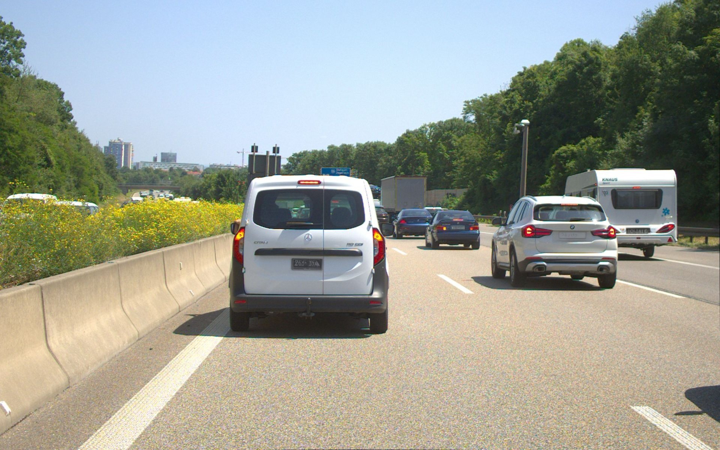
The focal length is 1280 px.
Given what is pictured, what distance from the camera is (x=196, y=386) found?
10.6m

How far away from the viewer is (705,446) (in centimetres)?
807

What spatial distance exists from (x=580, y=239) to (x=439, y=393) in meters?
12.5

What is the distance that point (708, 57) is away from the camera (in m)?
73.9

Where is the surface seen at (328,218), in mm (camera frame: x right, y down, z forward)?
(-310, -19, 13585)

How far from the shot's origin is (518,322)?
53.8ft

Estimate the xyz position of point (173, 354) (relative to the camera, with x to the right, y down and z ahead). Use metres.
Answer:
(-1.79, 1.30, 12.50)

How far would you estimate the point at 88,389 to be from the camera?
1021cm

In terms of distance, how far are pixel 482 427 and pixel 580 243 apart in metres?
13.8

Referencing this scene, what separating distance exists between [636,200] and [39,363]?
92.4ft

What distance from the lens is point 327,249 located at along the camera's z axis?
1360 cm

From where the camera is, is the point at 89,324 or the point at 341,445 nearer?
the point at 341,445

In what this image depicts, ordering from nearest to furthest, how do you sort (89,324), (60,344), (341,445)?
(341,445) → (60,344) → (89,324)

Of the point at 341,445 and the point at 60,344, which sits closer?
the point at 341,445

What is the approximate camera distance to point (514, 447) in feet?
26.5

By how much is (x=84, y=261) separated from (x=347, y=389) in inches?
148

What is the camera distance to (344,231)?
1358cm

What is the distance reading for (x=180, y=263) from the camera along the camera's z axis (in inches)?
693

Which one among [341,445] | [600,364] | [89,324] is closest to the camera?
[341,445]

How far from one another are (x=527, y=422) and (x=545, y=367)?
309 centimetres

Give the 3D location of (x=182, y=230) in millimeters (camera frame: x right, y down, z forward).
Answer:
(-2717, 151, 19961)

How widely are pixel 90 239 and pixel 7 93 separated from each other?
6180cm

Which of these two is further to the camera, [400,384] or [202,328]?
[202,328]
